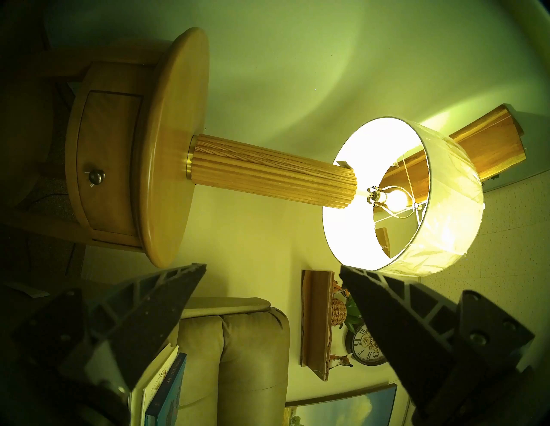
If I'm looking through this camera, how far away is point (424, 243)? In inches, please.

16.7 in

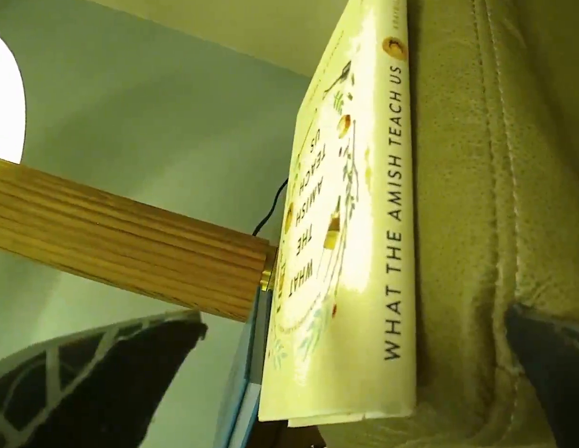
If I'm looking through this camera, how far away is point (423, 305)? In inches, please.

5.1 in

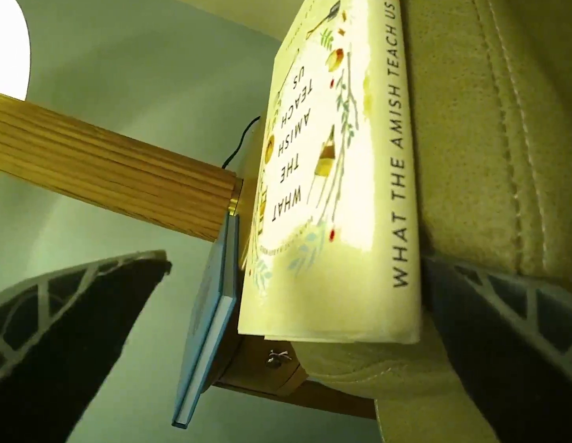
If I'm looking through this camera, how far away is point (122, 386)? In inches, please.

32.3 in

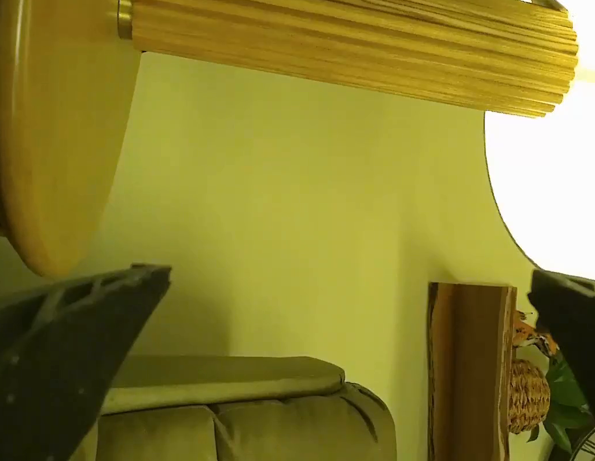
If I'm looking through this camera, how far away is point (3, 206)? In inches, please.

11.8 in

